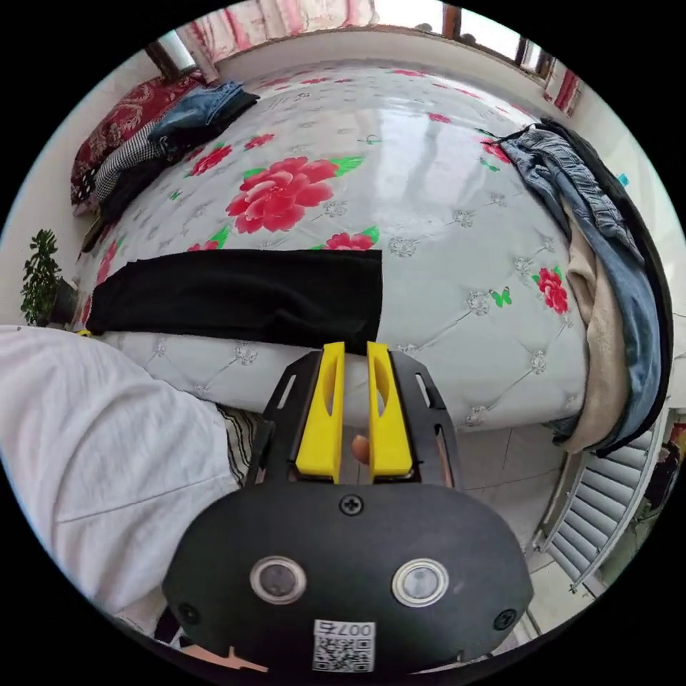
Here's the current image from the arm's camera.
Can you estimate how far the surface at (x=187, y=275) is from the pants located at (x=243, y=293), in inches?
8.3 inches

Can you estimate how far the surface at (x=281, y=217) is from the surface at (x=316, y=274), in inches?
7.4 inches

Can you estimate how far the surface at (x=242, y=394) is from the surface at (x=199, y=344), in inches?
6.1 inches

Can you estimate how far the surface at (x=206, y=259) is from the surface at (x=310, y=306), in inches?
12.6 inches

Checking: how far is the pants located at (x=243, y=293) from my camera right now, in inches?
The depth is 14.6 inches.

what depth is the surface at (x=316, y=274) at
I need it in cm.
Looks like 35.9 centimeters.

